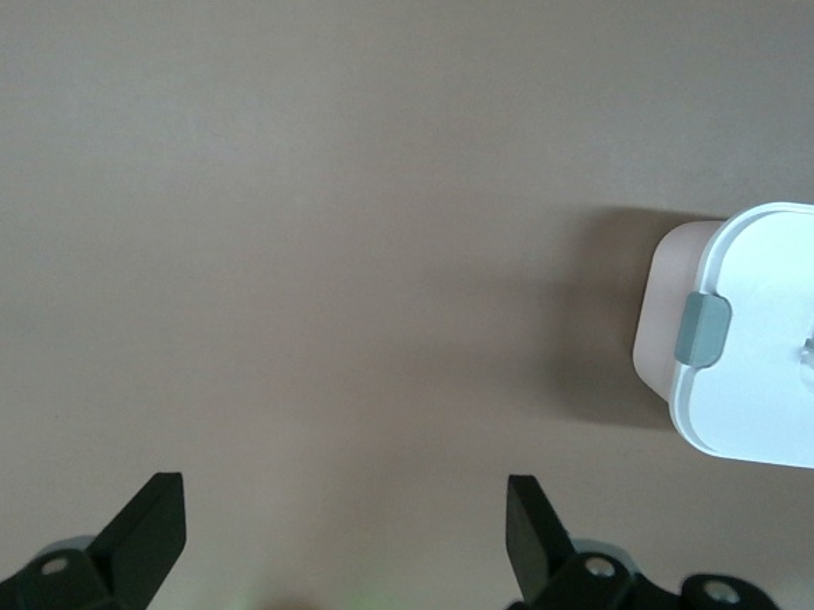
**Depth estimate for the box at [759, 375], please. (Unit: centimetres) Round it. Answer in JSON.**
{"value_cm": 49}

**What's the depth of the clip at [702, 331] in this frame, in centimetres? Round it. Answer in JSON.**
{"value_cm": 48}

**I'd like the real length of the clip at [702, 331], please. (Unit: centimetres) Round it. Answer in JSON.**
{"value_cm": 6}

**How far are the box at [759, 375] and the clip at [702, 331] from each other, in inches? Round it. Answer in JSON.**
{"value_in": 3}

